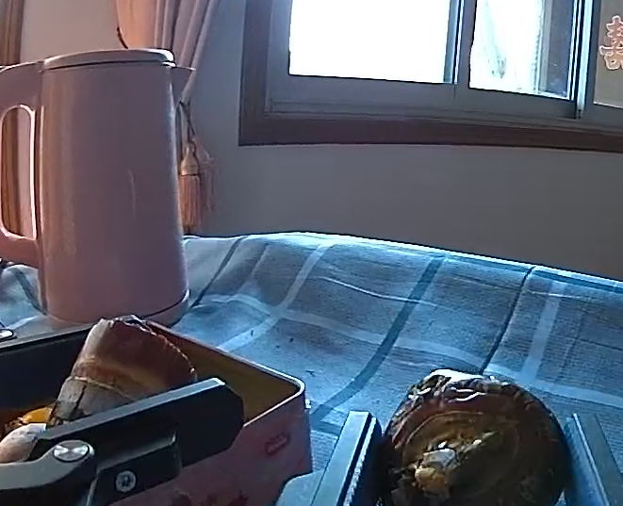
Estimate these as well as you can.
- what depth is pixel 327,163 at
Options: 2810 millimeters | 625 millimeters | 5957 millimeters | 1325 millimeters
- 1325 millimeters
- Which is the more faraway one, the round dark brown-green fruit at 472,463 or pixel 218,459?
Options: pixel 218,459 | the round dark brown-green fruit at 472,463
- pixel 218,459
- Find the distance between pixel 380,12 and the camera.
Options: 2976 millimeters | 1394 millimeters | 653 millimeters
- 1394 millimeters
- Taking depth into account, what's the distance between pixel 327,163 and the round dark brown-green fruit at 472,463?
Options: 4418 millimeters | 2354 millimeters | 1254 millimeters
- 1254 millimeters
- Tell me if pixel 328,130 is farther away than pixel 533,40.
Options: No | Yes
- No
